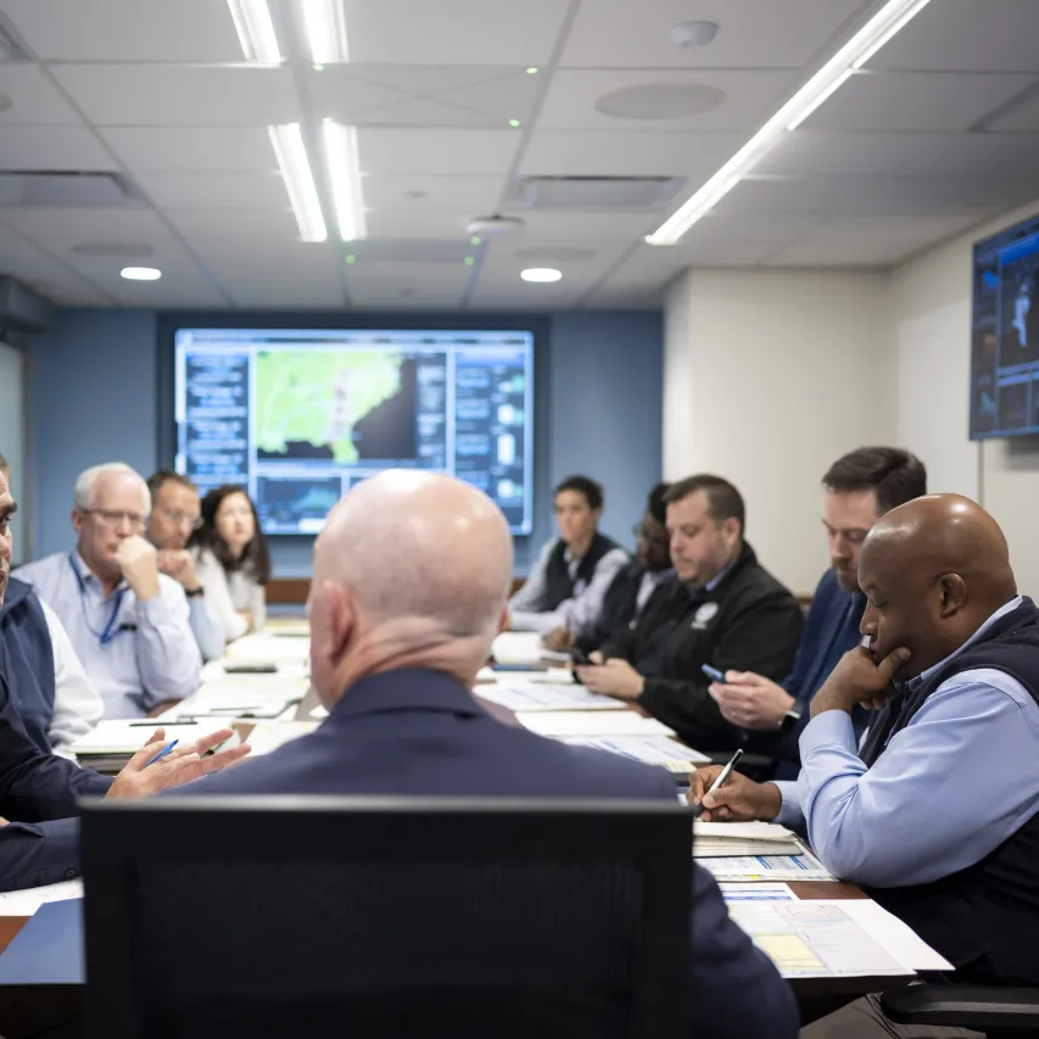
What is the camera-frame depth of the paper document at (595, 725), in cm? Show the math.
Edge pixels: (520, 723), (662, 723)
True size across the line of sight ~ 35.7 cm
Apparent size = 662 - 520 = 142 px
Focal length ~ 1160 px
Depth = focal length * true size / apparent size = 1160 * 35.7 / 142 = 291.6 cm
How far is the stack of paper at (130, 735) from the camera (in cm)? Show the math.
Edge pixels: (73, 756), (231, 719)
True size across the line of sight ~ 35.8 cm
Apparent size = sqrt((231 - 73)**2 + (756 - 719)**2) = 162 px
Depth = focal length * true size / apparent size = 1160 * 35.8 / 162 = 256.3 cm
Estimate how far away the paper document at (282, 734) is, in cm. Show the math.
Edge pixels: (251, 754), (319, 722)
True size across the line of sight ~ 17.8 cm
Apparent size = sqrt((319 - 251)**2 + (754 - 722)**2) = 75 px
Depth = focal length * true size / apparent size = 1160 * 17.8 / 75 = 275.3 cm
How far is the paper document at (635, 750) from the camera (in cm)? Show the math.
Edge pixels: (557, 736), (690, 772)
True size across the line of sight ~ 30.0 cm
Apparent size = sqrt((690 - 557)**2 + (772 - 736)**2) = 138 px
Depth = focal length * true size / apparent size = 1160 * 30.0 / 138 = 252.2 cm
